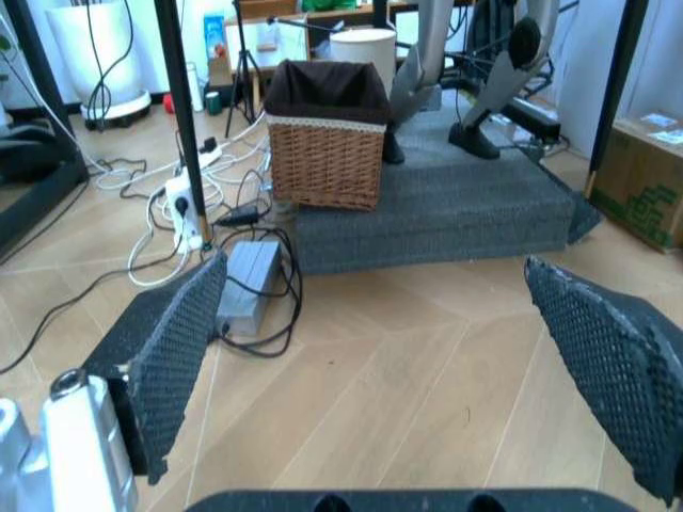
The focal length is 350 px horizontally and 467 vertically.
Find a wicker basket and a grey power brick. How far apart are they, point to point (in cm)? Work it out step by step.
Wicker basket: pixel (326, 159), depth: about 90.6 cm
Grey power brick: pixel (254, 260), depth: about 96.0 cm
Gap across the image: about 28.4 cm
Depth gap = 96.0 - 90.6 = 5.4 cm
Distance = sqrt(gap across the image^2 + depth gap^2) = sqrt(28.4^2 + 5.4^2) = 28.9 cm
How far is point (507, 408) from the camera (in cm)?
66.5
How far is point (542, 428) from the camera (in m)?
0.632
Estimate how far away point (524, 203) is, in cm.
95.7
